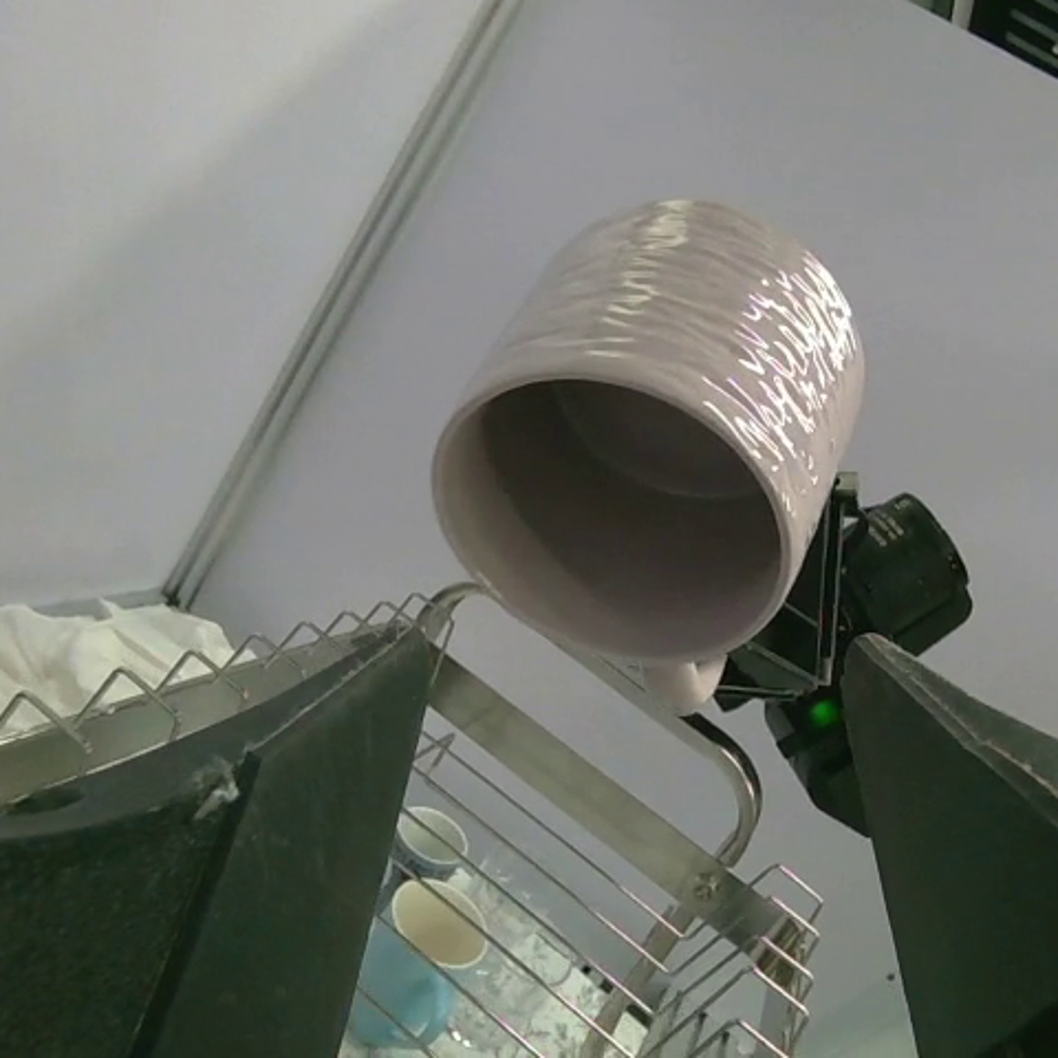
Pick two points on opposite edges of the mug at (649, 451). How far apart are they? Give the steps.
True size ≈ 12.3 cm
Edge pixels: (544, 634), (777, 231)
Apparent size = √((777 − 544)² + (634 − 231)²) = 466 px
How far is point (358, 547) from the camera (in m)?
0.988
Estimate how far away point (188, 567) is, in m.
1.032
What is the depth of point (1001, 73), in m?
0.778
